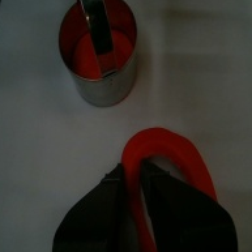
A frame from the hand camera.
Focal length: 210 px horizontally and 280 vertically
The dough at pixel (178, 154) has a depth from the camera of 0.14 m.
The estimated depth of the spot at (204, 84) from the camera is 0.17 m.
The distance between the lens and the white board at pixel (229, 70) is 0.17 m.
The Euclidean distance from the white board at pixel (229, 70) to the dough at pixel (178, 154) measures 0.08 m.
